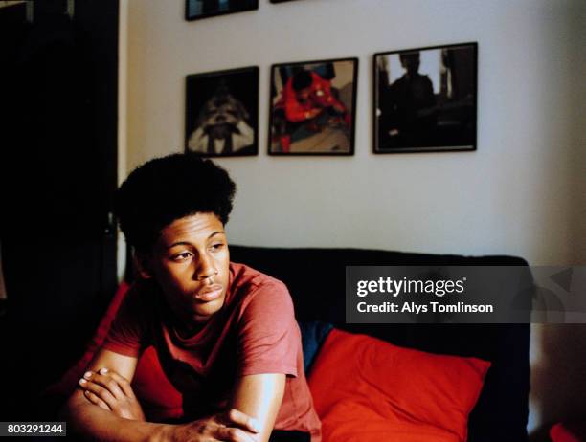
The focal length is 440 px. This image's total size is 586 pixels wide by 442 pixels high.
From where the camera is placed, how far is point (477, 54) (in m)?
1.74

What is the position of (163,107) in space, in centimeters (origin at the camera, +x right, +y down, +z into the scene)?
(-71, -62, 240)

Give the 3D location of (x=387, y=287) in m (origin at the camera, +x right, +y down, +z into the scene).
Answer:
(0.35, 0.25, 1.64)

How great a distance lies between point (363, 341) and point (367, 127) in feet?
3.01

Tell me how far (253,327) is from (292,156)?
124cm

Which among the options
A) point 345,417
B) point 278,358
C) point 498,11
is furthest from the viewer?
point 498,11

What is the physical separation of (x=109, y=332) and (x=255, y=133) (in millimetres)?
1251

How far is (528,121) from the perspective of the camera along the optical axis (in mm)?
1678

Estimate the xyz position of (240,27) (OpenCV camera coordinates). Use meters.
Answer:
(-0.26, -0.97, 2.20)

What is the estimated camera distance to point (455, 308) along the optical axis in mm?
1544

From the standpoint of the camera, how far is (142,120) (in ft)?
8.06

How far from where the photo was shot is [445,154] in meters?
1.80

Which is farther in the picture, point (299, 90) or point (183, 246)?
point (299, 90)

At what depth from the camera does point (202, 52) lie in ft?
7.54

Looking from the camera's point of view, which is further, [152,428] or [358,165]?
[358,165]

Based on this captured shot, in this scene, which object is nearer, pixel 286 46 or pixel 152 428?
pixel 152 428

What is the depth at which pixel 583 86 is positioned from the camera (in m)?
1.60

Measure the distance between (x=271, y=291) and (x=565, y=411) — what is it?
53.5 inches

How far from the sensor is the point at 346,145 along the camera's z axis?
1.97m

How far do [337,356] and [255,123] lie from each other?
118cm

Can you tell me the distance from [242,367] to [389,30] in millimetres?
1578

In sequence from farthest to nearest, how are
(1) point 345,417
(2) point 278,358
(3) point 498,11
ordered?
(3) point 498,11 > (1) point 345,417 > (2) point 278,358

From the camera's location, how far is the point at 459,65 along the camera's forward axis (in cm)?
176
